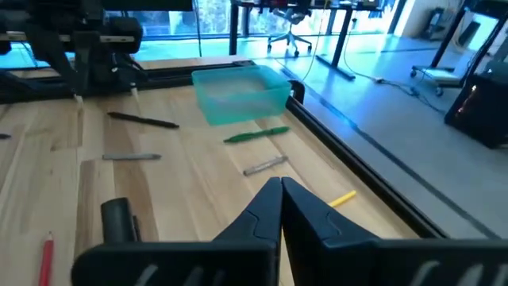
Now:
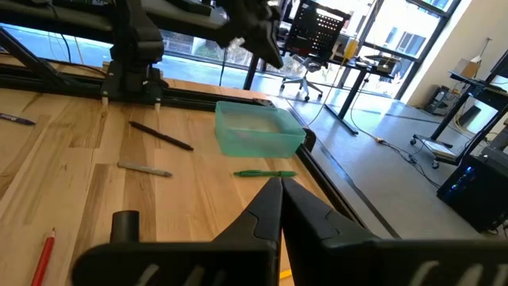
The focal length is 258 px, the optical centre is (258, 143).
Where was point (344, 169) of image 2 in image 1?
[346, 116]
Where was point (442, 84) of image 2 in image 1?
[436, 6]
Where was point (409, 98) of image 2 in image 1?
[404, 29]
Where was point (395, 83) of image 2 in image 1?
[386, 16]
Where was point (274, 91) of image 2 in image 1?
[261, 54]
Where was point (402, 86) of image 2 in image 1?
[393, 18]
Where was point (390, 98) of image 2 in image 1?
[383, 33]
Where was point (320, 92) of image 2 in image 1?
[309, 44]
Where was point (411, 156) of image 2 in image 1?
[413, 89]
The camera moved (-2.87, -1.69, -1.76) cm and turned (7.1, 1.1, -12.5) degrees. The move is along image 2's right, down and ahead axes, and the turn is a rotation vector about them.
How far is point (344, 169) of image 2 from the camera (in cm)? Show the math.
Same point in image 1: (346, 116)
Lens distortion: small
Without the rotation = (346, 116) rotated by (-7.1, -1.1, 12.5) degrees = (341, 167)
Shift in x = 341 - 344 = -3 px, too small to triangulate
Depth by eye ~ 238.4 cm
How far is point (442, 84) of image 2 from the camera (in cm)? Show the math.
Same point in image 1: (436, 6)
Lens distortion: small
Without the rotation = (436, 6) rotated by (-7.1, -1.1, 12.5) degrees = (441, 84)
Shift in x = 441 - 442 = -1 px, too small to triangulate
Depth by eye ~ 527.7 cm
